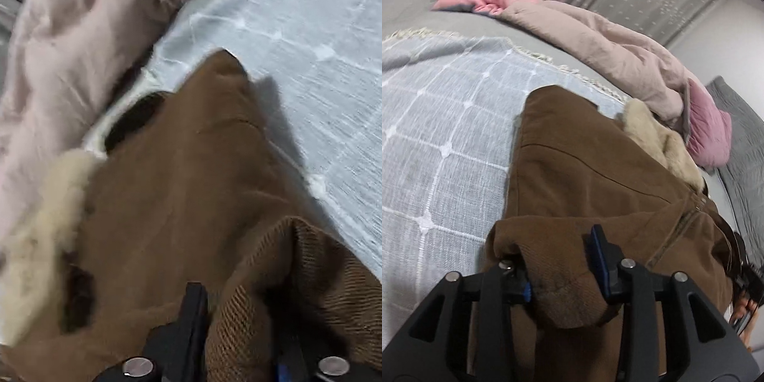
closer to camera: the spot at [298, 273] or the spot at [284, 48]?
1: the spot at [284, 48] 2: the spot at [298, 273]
2
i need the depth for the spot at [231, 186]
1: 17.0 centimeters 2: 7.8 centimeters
1
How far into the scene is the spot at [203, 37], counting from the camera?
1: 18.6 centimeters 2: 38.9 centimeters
2
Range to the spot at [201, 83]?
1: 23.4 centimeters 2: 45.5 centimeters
1
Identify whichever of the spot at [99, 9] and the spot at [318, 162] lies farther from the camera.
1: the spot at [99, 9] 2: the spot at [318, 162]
1
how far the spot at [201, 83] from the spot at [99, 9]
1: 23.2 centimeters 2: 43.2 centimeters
2
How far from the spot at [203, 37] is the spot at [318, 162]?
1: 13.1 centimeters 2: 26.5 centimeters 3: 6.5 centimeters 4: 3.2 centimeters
2
